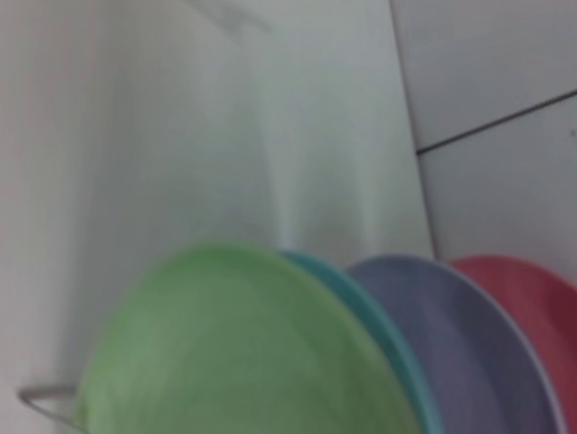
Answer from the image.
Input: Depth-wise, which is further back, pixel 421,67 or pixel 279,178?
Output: Pixel 421,67 is deeper.
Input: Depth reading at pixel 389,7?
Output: Close to 21.8 inches.
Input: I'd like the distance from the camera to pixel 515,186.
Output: Around 18.3 inches.
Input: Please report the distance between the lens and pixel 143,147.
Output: Close to 15.9 inches.
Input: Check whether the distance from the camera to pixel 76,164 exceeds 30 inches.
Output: nope
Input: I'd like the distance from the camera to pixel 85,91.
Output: I'd say 15.4 inches.
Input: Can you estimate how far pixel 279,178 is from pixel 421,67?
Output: approx 6.4 inches
